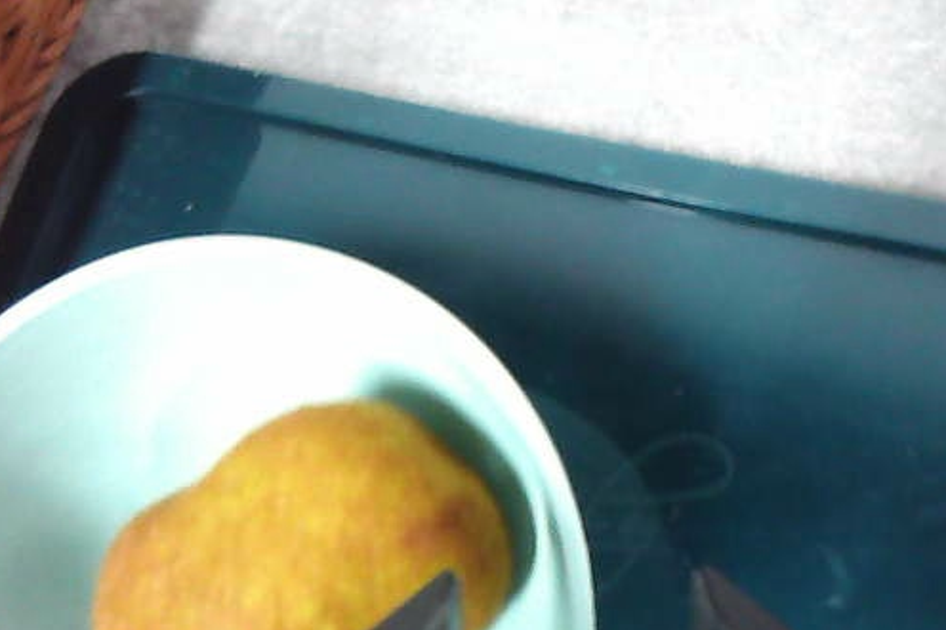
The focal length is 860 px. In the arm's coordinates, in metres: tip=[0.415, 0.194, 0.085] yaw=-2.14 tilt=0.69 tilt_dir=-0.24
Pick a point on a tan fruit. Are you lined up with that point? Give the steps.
Tan fruit: pixel (292, 577)
Where the gripper would land if lowered straight down: (579, 599)
Gap right in the image ≈ -0.045 m
Gap up in the image ≈ 0.004 m
Image right, in the arm's axes = (cos(yaw), sin(yaw)) = (cos(-2.14), sin(-2.14)) = (-0.539, -0.842)
Image up, in the arm's axes = (-sin(yaw), cos(yaw)) = (0.842, -0.539)
Move = gap right × image right + gap up × image up = -0.045 × (-0.539, -0.842) + 0.004 × (0.842, -0.539) = (0.028, 0.036) m
Target = tip + move = (0.415, 0.194) + (0.028, 0.036) = (0.443, 0.230) m
Length of the move = √(0.028² + 0.036²) = 0.046 m
Lined up (within 0.02 m)? 0.046 ≥ 0.02, so no
